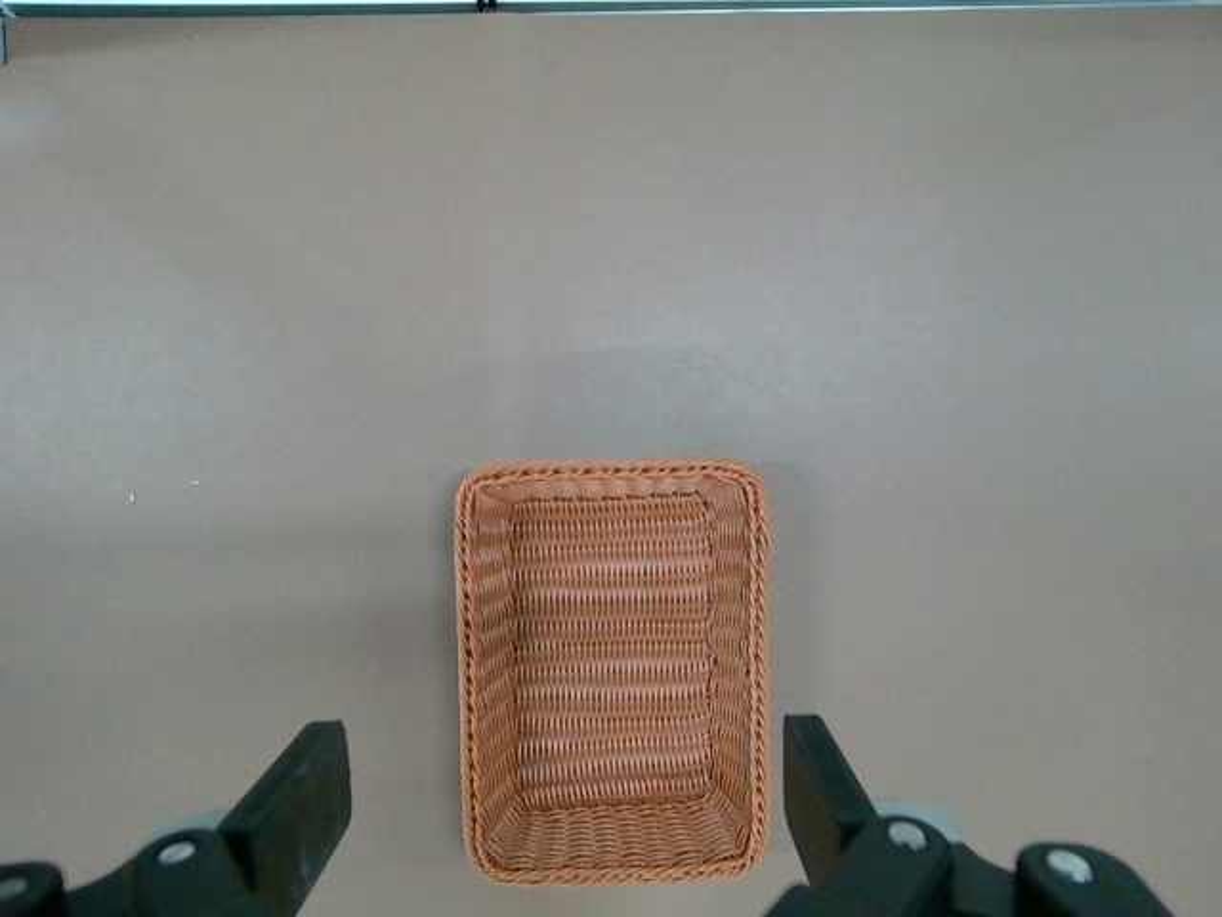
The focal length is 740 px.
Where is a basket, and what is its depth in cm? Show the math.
Pixel: (613, 581)
Opposite edges: (460, 674), (766, 670)
Span in pixels = sqrt((766 - 460)**2 + (674 - 670)**2) = 306 px
Actual span ~ 24.2 cm
Distance from the camera = focal length * actual span / span in pixels = 740 * 24.2 / 306 = 58.5 cm
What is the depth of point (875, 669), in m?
0.64
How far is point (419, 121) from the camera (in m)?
0.62
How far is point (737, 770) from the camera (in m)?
0.61
